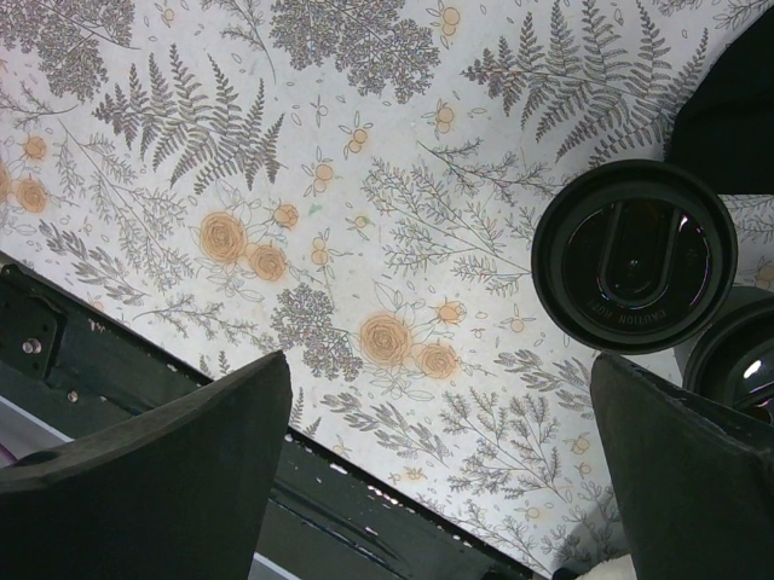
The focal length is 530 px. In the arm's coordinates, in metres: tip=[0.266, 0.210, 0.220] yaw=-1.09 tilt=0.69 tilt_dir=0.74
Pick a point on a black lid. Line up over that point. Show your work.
Black lid: at (635, 238)
Where the gripper would land: (510, 255)
Offset right in the picture ≈ 0.064 m
Offset up in the picture ≈ 0.025 m
Picture right, in the arm's axes = (cos(yaw), sin(yaw)) = (cos(-1.09), sin(-1.09)) = (0.462, -0.887)
Picture up, in the arm's axes = (-sin(yaw), cos(yaw)) = (0.887, 0.462)
Move = offset right * picture right + offset up * picture up = 0.064 * (0.462, -0.887) + 0.025 * (0.887, 0.462) = (0.052, -0.045) m
Goal = tip + move = (0.266, 0.210) + (0.052, -0.045) = (0.318, 0.165) m
Distance to move = sqrt(0.052^2 + (-0.045)^2) = 0.069 m
Lined up to begin with (within 0.02 m)? 0.069 >= 0.02, so no
